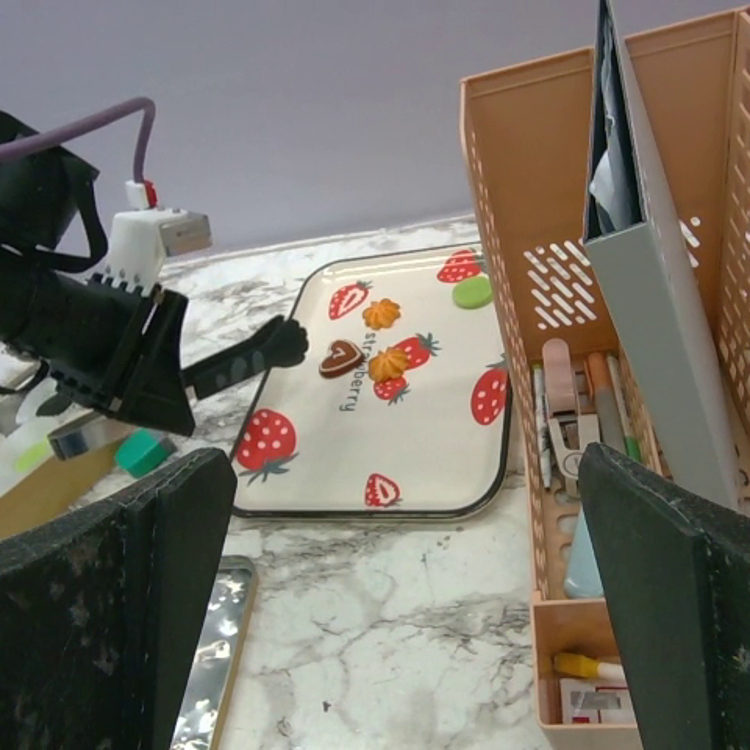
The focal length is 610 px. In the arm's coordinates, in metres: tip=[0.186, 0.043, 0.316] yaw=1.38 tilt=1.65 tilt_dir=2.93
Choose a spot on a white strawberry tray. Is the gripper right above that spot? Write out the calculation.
White strawberry tray: pixel (419, 453)
Spot straight below the gripper: (535, 722)
Error right in the picture ~ -0.083 m
Error up in the picture ~ 0.244 m
Picture right, in the arm's axes = (cos(yaw), sin(yaw)) = (cos(1.38), sin(1.38)) = (0.190, 0.982)
Picture up, in the arm's axes = (-sin(yaw), cos(yaw)) = (-0.982, 0.190)
Move = error right * picture right + error up * picture up = -0.083 * (0.190, 0.982) + 0.244 * (-0.982, 0.190) = (-0.255, -0.035) m
Goal = tip + move = (0.186, 0.043) + (-0.255, -0.035) = (-0.069, 0.008) m
Length of the move = sqrt((-0.255)**2 + (-0.035)**2) = 0.257 m
Lined up (within 0.02 m)? 0.257 >= 0.02, so no
